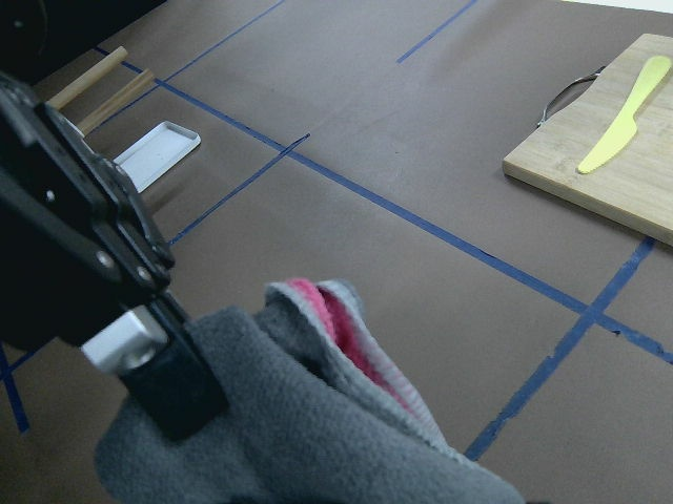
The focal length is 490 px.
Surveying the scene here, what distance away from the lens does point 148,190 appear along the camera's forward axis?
25.93 inches

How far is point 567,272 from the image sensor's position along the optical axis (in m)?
0.387

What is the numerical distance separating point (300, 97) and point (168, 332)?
0.598m

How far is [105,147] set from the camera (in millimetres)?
782

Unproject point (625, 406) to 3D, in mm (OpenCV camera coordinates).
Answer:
(185, 101, 312)

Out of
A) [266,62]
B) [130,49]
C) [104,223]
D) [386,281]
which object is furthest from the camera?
[130,49]

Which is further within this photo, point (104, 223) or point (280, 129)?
point (280, 129)

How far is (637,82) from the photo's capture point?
472 mm

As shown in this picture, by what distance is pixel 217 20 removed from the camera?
99.8 cm

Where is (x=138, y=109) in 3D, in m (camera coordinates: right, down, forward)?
(-0.343, -0.243, 0.836)

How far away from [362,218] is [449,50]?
0.308 metres

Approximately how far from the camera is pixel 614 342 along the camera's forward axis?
0.340 metres

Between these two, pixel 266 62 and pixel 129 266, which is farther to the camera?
pixel 266 62

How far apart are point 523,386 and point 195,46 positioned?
34.54 inches

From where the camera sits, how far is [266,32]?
883mm

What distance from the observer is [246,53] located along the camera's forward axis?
0.849 m

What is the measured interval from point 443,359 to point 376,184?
8.70 inches

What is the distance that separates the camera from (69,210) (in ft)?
0.476

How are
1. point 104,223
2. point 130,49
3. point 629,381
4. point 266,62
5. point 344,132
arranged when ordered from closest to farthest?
point 104,223
point 629,381
point 344,132
point 266,62
point 130,49

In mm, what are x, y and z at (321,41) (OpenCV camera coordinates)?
(-27, -340, 789)

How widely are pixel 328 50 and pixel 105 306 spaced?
0.704 m

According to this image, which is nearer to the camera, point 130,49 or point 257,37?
point 257,37

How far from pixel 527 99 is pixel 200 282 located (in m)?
0.409
